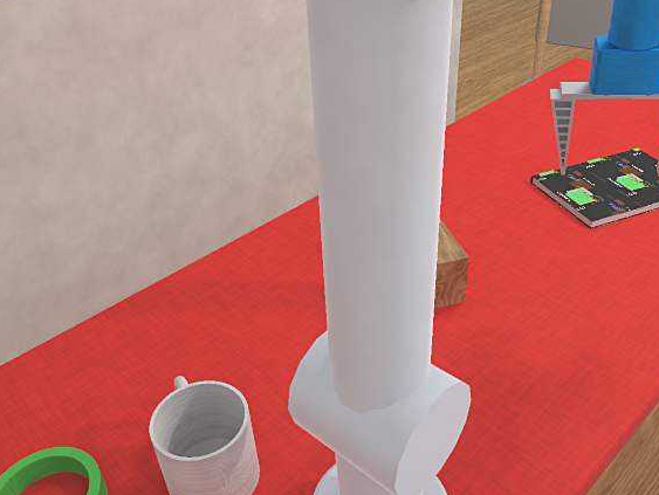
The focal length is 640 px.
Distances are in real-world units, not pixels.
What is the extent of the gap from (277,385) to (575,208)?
1.550 feet

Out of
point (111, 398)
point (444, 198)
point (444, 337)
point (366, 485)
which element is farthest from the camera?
point (444, 198)

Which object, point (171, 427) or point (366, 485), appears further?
point (171, 427)

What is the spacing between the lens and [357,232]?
31.4 cm

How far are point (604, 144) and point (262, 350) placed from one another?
2.183 feet

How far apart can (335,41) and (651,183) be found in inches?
30.63

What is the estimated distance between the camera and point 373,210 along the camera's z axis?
1.000ft

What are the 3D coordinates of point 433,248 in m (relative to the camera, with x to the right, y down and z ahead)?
(0.055, 0.001, 0.339)

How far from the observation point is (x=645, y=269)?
76.8 centimetres

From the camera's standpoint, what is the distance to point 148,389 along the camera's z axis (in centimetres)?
65.8

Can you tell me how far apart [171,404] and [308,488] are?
0.452 feet

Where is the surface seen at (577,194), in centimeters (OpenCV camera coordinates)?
(34.2, -7.3, 88.5)

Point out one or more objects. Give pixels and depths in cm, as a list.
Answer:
- book [616, 187]: 89.4 cm
- mug [204, 432]: 59.1 cm

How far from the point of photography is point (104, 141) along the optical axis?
1004 mm

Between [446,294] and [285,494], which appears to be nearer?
[285,494]

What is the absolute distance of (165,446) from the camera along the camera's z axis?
55.4cm

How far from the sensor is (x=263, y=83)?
1.176m

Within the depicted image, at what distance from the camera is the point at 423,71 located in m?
0.270
